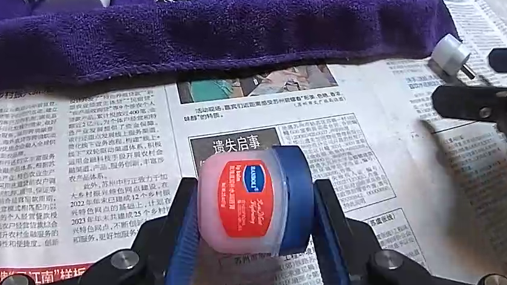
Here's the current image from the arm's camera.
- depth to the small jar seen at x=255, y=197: 4 in.
